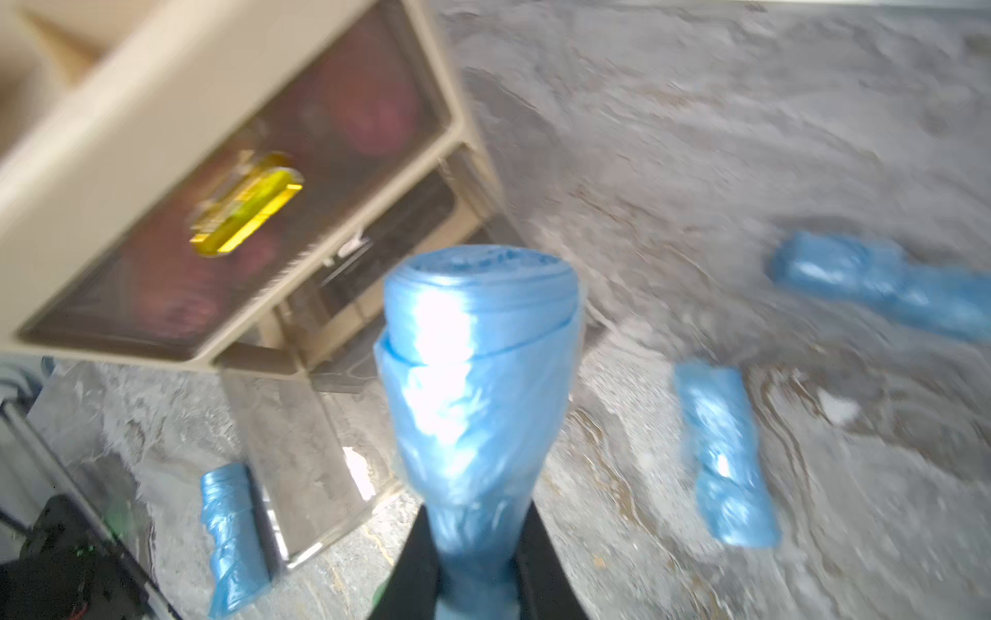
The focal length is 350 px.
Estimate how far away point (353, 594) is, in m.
0.289
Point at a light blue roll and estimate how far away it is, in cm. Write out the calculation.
Pixel: (731, 487)
Endpoints: (698, 461), (757, 448)
Apparent span = √((757 - 698)² + (461 - 448)²) = 60 px
Actual span ≈ 3.6 cm
Depth = focal length · actual span / apparent span = 350 · 3.6 / 60 = 21.0 cm
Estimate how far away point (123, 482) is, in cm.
39.2
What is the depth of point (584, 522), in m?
0.255
